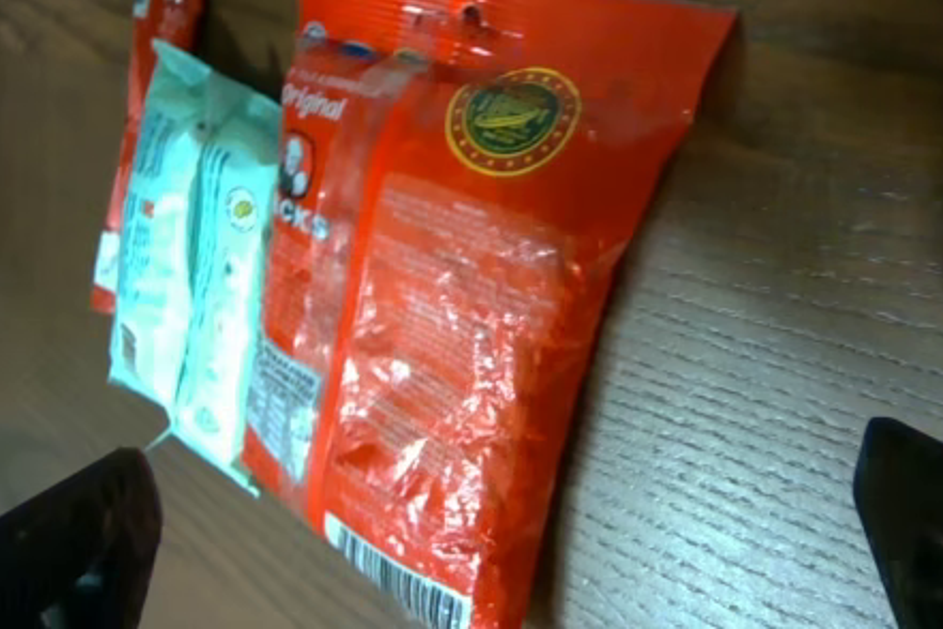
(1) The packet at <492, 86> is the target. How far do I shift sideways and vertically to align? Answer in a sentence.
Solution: The planar move that aligns the end effector with the packet at <492, 86> is 0.000 meters right and 0.039 meters up.
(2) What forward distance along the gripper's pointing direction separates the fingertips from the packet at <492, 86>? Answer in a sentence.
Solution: The along-axis distance from the fingertips to the packet at <492, 86> works out to 0.078 meters.
